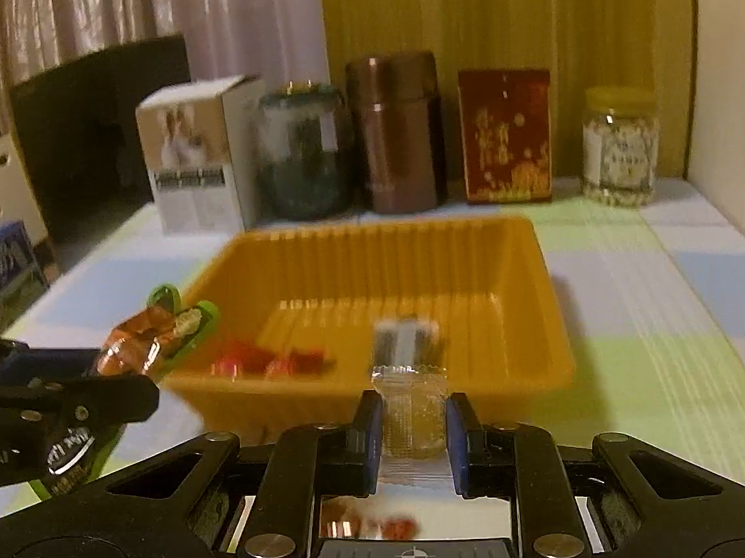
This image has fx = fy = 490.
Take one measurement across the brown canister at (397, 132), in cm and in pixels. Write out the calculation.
Physical span ~ 9.9 cm
Endpoints: (360, 138), (442, 127)
Apparent span = sqrt((442 - 360)**2 + (138 - 127)**2) = 83 px
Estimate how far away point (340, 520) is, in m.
0.234
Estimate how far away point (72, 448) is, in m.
0.128
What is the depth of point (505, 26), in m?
0.560
